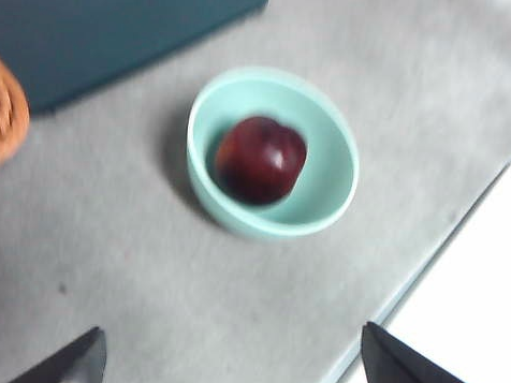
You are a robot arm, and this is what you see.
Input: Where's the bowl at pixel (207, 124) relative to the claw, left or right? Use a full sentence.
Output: With respect to the fingers, the bowl at pixel (207, 124) is located on the left.
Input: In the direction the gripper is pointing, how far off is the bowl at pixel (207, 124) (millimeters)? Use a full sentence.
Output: Looking down the gripper's axis, the fingertips are behind the bowl at pixel (207, 124) by 248 millimeters.
